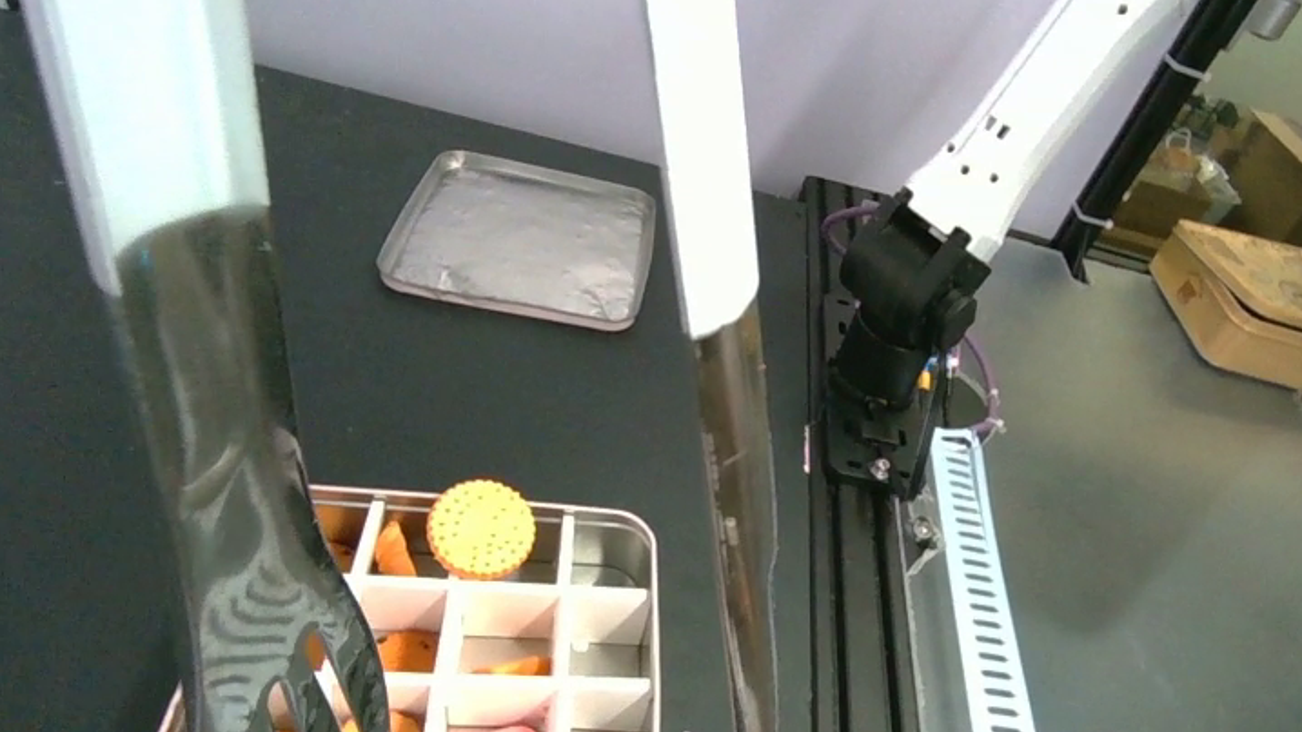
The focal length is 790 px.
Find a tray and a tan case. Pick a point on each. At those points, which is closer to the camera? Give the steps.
Tray: pixel (518, 238), depth ~ 62.4 cm
Tan case: pixel (1279, 322), depth ~ 73.8 cm
Comparison: 62.4 < 73.8
Answer: tray
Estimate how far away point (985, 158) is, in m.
0.459
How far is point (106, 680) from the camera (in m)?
0.337
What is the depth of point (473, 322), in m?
0.549
